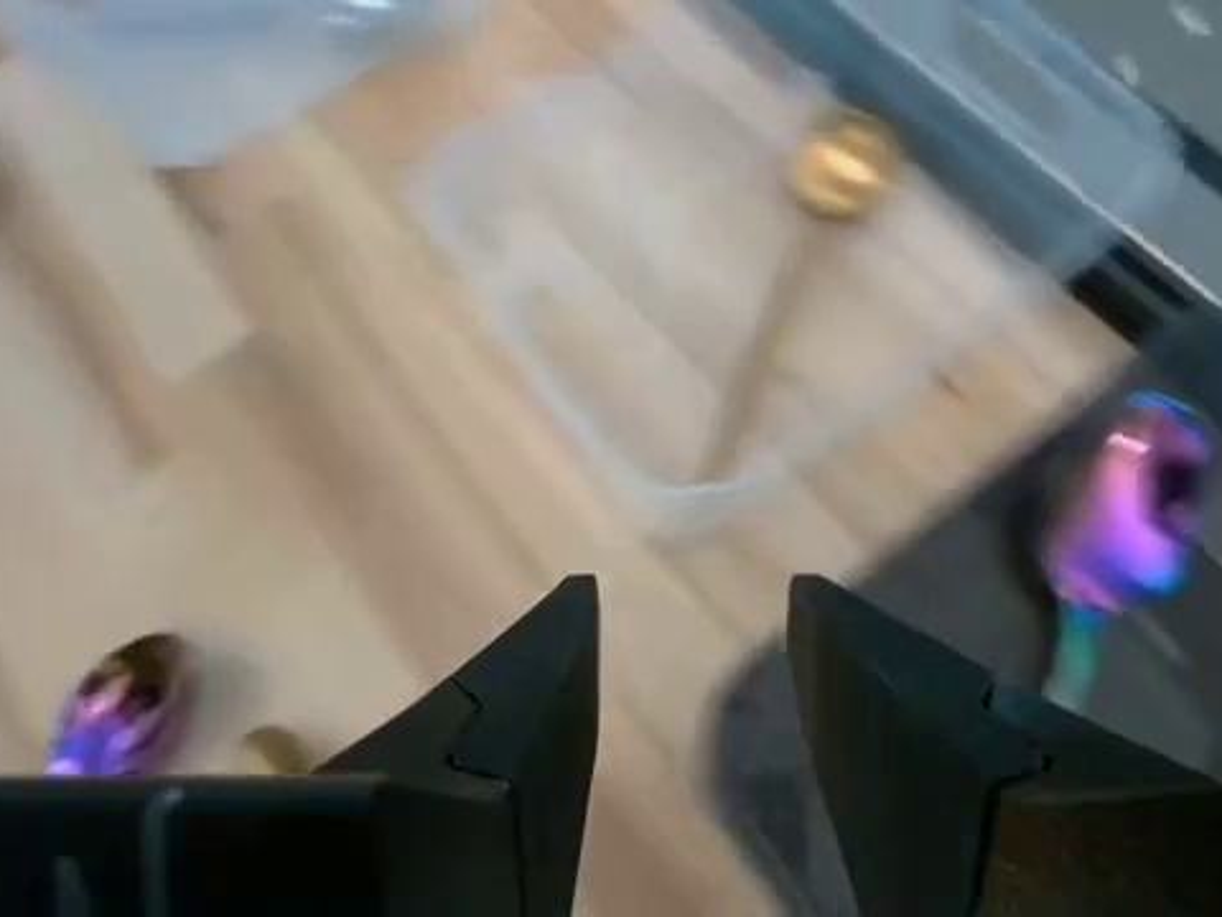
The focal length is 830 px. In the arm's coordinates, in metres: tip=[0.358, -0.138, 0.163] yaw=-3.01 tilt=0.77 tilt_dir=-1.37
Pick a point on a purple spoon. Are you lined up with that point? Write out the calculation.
Purple spoon: at (1123, 520)
Spot straight below the gripper: (696, 728)
Offset right in the image ≈ 0.126 m
Offset up in the image ≈ 0.055 m
Image right, in the arm's axes = (cos(yaw), sin(yaw)) = (cos(-3.01), sin(-3.01)) = (-0.991, -0.131)
Image up, in the arm's axes = (-sin(yaw), cos(yaw)) = (0.131, -0.991)
Move = offset right * image right + offset up * image up = 0.126 * (-0.991, -0.131) + 0.055 * (0.131, -0.991) = (-0.118, -0.071) m
New position = tip + move = (0.358, -0.138) + (-0.118, -0.071) = (0.240, -0.209) m
Distance to move = sqrt((-0.118)^2 + (-0.071)^2) = 0.138 m
Lined up (within 0.02 m)? 0.138 >= 0.02, so no
